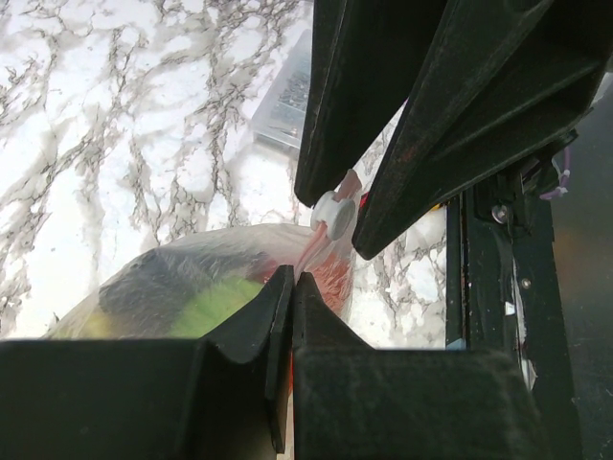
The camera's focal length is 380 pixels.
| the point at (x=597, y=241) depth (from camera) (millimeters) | 516 |
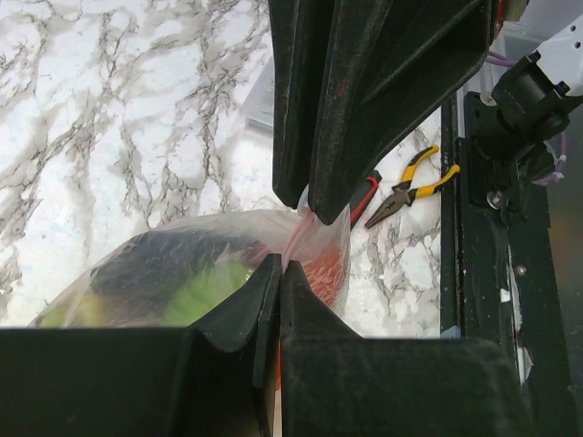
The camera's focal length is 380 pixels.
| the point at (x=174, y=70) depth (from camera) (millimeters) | 529 |
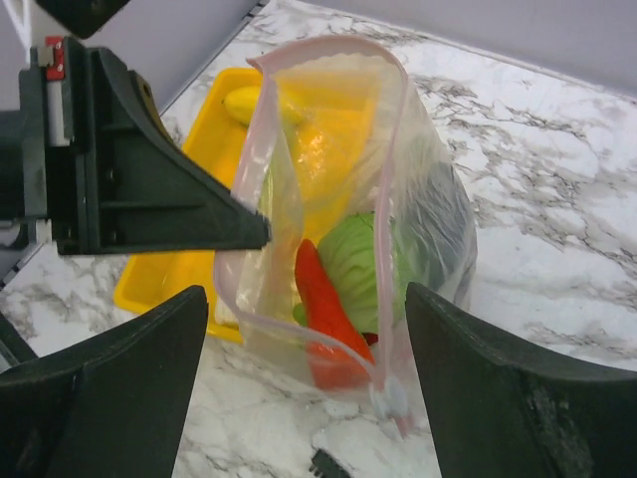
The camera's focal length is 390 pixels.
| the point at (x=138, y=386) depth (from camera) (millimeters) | 93 |
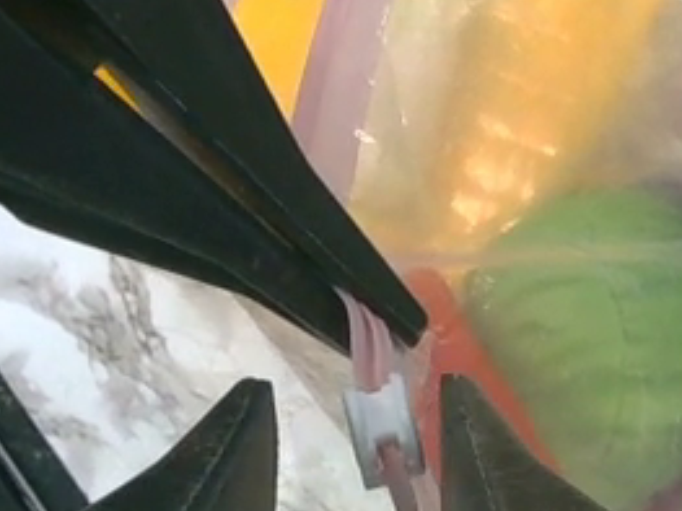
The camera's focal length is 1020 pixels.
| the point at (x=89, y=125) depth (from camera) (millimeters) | 138 |
